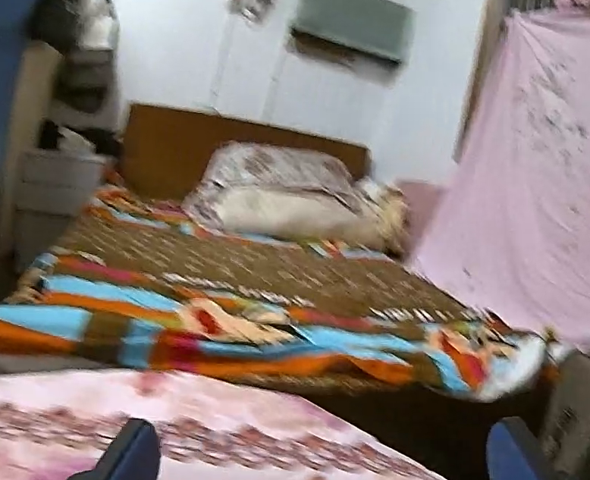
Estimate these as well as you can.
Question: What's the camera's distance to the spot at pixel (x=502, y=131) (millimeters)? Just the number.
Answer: 1665

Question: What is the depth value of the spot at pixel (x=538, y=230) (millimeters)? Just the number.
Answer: 1413

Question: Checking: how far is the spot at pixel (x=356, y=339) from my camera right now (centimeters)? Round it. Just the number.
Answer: 94

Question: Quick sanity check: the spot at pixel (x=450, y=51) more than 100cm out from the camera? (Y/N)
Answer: Y

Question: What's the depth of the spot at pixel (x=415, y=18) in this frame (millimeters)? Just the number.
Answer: 2546

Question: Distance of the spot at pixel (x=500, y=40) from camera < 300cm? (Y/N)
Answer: Y

